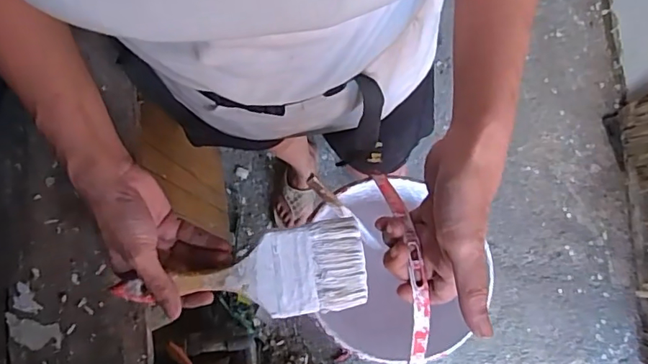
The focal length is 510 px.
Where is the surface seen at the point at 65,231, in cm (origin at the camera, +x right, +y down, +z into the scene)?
(-24.5, 4.7, 48.6)

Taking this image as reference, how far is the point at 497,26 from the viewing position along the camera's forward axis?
1.051 feet

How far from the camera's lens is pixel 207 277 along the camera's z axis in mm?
421

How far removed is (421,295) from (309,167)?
0.89 meters

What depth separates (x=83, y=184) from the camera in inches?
15.20

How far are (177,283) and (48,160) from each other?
199mm

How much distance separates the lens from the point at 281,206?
1.32m

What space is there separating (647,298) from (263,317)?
933mm

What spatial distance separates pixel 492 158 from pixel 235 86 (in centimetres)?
17.8

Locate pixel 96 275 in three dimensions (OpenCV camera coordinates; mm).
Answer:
(-213, 87, 482)

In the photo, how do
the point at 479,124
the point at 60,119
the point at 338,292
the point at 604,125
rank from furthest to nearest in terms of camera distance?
1. the point at 604,125
2. the point at 338,292
3. the point at 60,119
4. the point at 479,124

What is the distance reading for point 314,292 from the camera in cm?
43.4

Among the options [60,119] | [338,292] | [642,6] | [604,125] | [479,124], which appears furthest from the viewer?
[604,125]

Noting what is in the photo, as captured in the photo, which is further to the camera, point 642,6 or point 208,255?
point 642,6

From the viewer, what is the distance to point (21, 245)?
1.567ft

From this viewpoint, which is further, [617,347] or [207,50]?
[617,347]

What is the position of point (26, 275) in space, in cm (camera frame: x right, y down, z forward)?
(-27.8, 8.7, 48.0)

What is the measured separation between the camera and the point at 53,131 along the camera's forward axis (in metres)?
0.38

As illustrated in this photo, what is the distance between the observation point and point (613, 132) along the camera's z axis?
1.42 m

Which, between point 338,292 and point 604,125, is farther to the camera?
point 604,125

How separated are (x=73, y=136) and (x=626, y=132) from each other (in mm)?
1381

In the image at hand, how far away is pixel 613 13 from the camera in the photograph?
1437 mm

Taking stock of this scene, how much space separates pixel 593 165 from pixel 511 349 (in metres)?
0.55
